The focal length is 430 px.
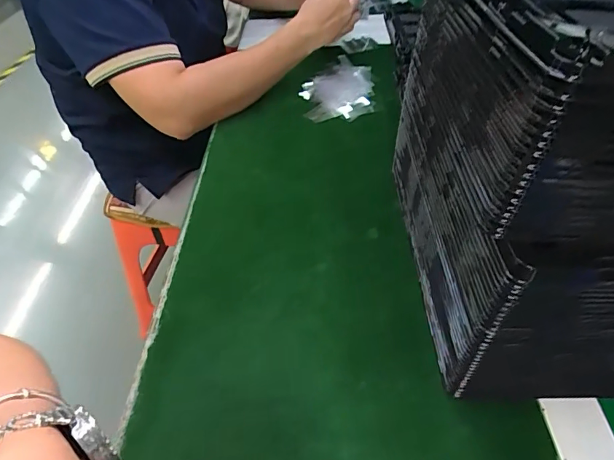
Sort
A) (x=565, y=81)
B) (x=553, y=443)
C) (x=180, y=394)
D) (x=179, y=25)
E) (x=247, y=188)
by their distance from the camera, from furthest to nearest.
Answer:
(x=179, y=25) > (x=247, y=188) > (x=180, y=394) > (x=553, y=443) > (x=565, y=81)

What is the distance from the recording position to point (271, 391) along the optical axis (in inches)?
12.75

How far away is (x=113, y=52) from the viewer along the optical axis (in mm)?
544

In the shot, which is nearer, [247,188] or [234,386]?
[234,386]

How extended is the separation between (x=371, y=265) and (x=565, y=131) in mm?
245

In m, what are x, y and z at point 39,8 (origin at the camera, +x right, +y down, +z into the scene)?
(-0.355, -0.295, 0.571)

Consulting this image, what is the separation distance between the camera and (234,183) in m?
0.50

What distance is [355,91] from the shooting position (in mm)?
645

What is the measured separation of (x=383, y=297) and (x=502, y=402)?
0.12 metres

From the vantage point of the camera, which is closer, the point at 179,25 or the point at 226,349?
the point at 226,349

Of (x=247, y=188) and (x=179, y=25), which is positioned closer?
(x=247, y=188)

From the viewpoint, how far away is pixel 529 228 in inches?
8.54

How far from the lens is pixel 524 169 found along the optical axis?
0.647 ft

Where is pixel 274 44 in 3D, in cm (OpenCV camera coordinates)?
(-4.5, -26.3, 60.9)

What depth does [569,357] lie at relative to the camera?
0.948ft

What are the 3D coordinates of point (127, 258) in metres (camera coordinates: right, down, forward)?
(-0.409, 0.066, 0.981)

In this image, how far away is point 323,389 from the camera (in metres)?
0.32

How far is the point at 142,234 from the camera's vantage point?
923mm

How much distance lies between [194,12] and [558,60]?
69.5cm

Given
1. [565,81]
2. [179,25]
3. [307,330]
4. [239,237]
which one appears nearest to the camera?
[565,81]

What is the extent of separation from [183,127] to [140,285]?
0.55m

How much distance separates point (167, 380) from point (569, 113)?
316 millimetres

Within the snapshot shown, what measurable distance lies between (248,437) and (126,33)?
49.5cm
